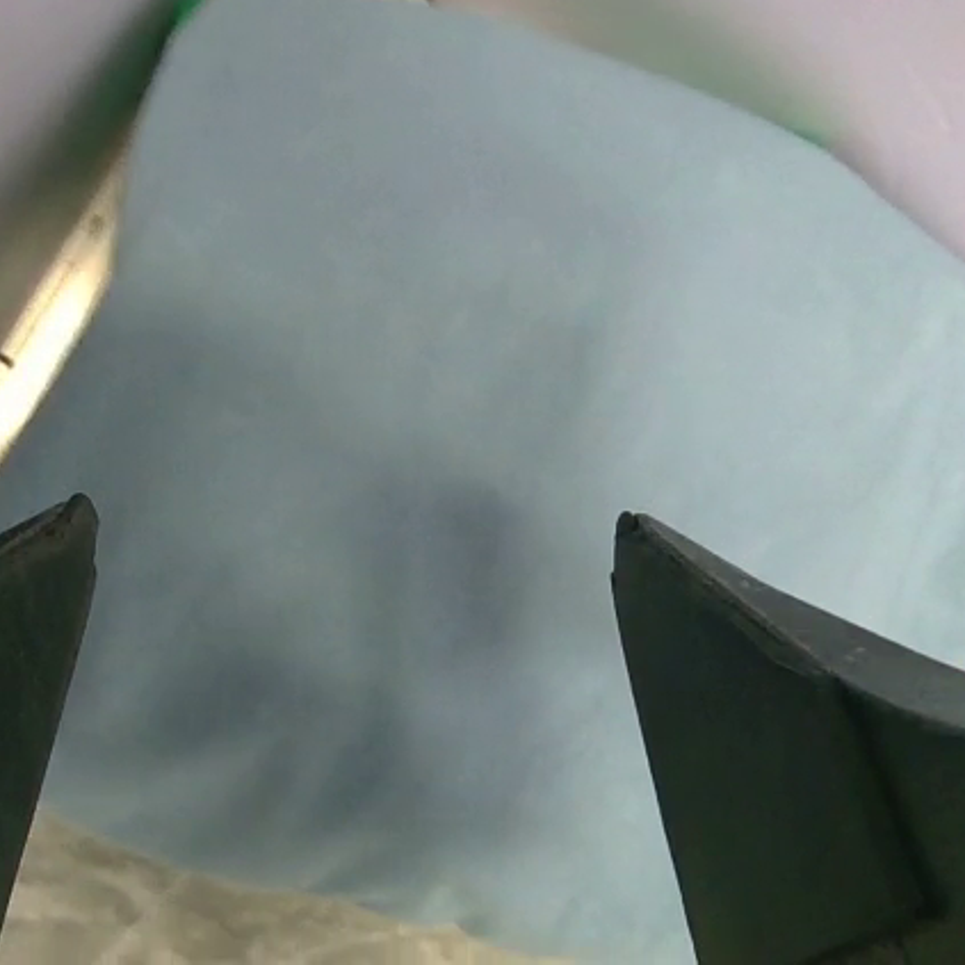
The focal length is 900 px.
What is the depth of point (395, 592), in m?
0.21
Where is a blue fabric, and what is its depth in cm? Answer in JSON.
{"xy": [471, 290], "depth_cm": 22.5}
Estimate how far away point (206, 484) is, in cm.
20.5
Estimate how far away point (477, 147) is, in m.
0.23
